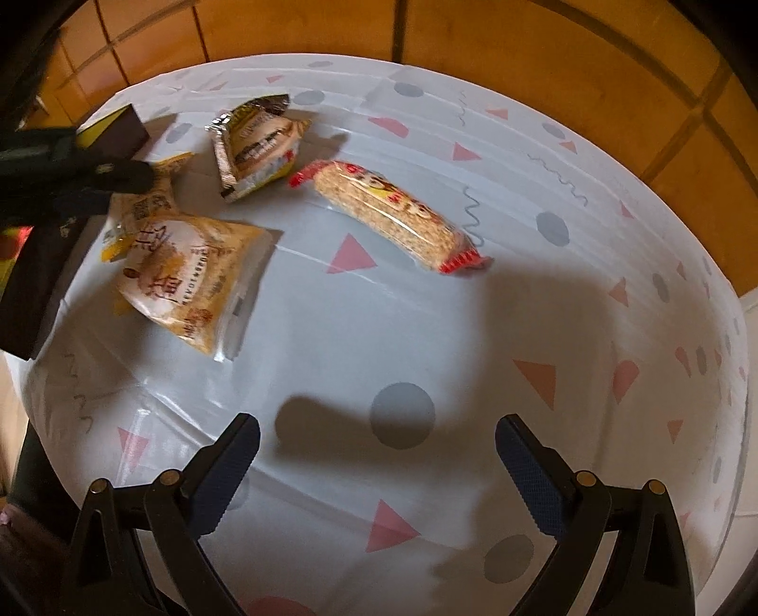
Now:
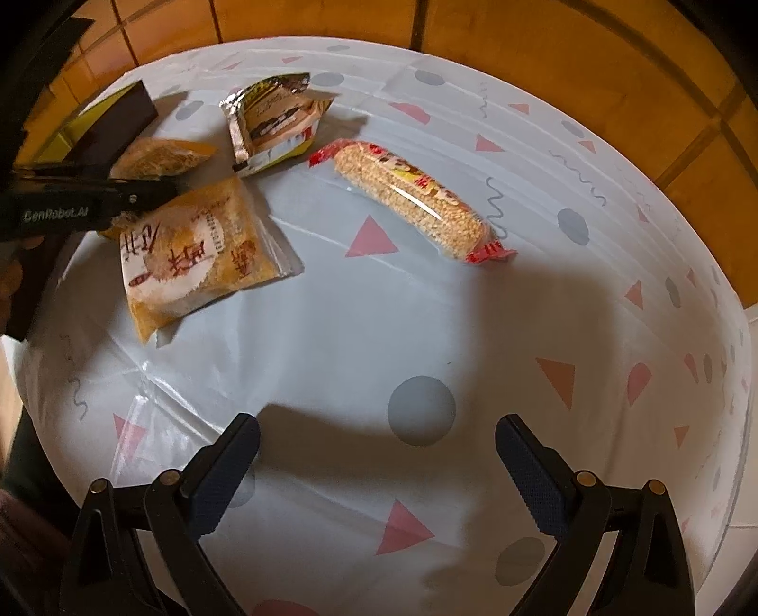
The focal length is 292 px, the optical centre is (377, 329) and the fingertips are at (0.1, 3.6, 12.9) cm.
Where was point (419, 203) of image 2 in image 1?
[393, 218]
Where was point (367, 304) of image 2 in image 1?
[347, 317]
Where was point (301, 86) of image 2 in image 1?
[282, 107]
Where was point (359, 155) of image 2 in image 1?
[336, 175]
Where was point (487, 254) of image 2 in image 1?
[461, 263]
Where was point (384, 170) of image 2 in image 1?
[359, 189]
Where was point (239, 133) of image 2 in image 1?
[225, 158]
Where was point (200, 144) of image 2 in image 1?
[189, 165]
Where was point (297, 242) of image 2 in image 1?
[281, 261]
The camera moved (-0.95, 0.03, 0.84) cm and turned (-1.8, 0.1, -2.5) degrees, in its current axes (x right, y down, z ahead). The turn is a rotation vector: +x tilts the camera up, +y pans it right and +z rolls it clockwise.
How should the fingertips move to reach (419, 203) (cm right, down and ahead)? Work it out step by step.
In image 1: (393, 218)
Lens distortion: too large to triangulate
Depth by eye ≈ 12.7 cm
Right of the camera ≈ 2.0 cm
Down from the camera ≈ -5.9 cm
From the fingertips = (right, down, depth) − fingertips = (2.0, -5.9, 12.7) − (0.1, 3.6, 12.9) = (1.9, -9.5, -0.2) cm
Would closing now pinch that exact spot? no
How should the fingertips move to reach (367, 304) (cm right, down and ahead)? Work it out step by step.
In image 1: (347, 317)
Lens distortion: small
Without the rotation = (347, 317) rotated by (1.8, -0.1, 2.5) degrees = (347, 306)
Parallax in x = 347 − 367 = -20 px
Pixels from centre = 347 − 377 = -30 px
Depth = (focal length × move right − pixels from centre × move ahead) / parallax = (292 × (-0.95) − (-30) × 0.84) / (-20) = (-277.4 − (-25.2)) / (-20) = -252.2 / (-20) = 12.6 cm
Right of the camera = (x − centre x) × depth / focal length = (367 − 377) × 12.6 / 292 = -0.4 cm
Down from the camera = (y − centre y) × depth / focal length = (304 − 329) × 12.6 / 292 = -1.1 cm
From the fingertips = (right, down, depth) − fingertips = (-0.4, -1.1, 12.6) − (0.1, 3.6, 12.9) = (-0.5, -4.7, -0.3) cm
Would closing now pinch that exact spot? no
